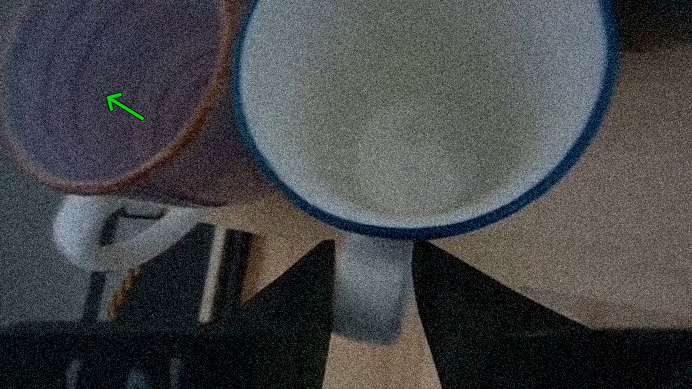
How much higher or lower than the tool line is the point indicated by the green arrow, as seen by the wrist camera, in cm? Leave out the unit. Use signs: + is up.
4.6
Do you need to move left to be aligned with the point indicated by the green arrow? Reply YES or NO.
YES
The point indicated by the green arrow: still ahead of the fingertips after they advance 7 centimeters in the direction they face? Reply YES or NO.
NO
